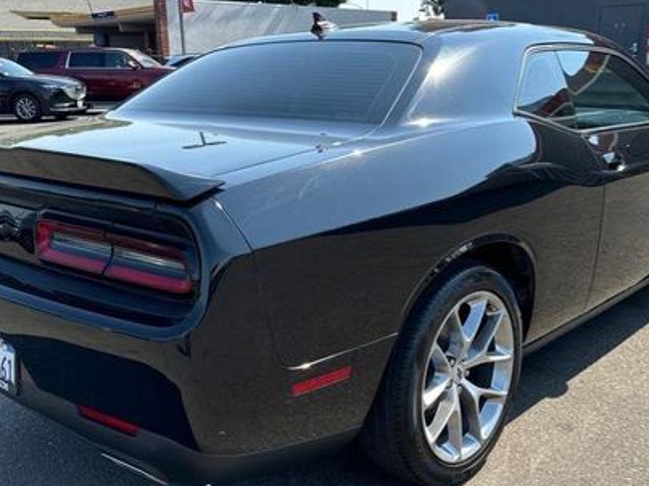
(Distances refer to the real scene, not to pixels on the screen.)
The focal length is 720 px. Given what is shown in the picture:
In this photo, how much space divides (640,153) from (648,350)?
1008mm

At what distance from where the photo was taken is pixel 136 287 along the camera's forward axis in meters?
1.97

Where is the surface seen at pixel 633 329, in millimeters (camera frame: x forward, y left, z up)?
(3982, -1715, -480)

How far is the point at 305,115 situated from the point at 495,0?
62.3 feet

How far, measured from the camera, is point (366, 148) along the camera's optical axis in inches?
88.8

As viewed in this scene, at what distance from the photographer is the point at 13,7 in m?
39.8

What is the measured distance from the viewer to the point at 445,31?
3.08m

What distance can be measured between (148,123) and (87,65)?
58.8ft

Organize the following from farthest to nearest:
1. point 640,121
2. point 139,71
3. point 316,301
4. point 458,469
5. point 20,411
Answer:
1. point 139,71
2. point 640,121
3. point 20,411
4. point 458,469
5. point 316,301

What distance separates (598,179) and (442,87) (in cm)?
90

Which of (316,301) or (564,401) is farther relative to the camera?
(564,401)

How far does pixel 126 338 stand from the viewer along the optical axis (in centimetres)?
187

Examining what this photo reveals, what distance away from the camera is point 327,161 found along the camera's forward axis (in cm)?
212

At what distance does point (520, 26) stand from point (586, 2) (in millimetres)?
16842

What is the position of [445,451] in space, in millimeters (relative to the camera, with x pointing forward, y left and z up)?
(2482, -422, -729)

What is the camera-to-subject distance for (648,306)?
4345mm

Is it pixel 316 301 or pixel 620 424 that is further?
pixel 620 424

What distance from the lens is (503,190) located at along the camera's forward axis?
263 cm

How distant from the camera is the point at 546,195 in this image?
2.83 m

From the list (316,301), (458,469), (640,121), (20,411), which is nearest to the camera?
(316,301)

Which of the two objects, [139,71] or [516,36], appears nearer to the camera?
[516,36]

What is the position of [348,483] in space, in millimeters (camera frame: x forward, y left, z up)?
(2587, -88, -879)

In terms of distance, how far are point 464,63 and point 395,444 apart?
1.51 m
